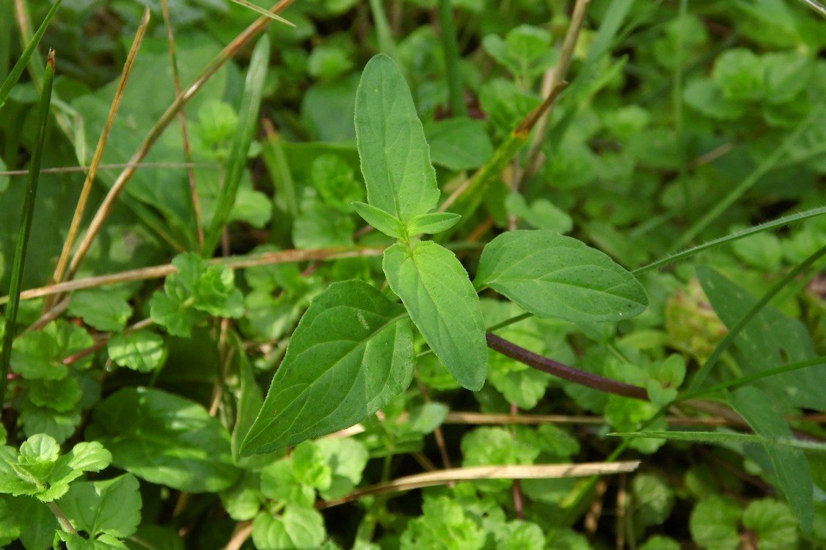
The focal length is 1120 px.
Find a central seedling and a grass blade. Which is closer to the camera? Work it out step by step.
Central seedling: at (426, 287), depth: about 19.3 cm
Grass blade: at (240, 142), depth: about 25.1 cm
Comparison: 19.3 < 25.1
Closer: central seedling
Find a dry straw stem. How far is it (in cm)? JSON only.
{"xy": [486, 475], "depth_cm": 23.3}
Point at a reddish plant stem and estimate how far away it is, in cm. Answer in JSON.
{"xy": [565, 370], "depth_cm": 22.1}
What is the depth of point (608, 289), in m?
0.195
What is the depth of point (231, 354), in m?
0.244
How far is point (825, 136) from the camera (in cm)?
30.6
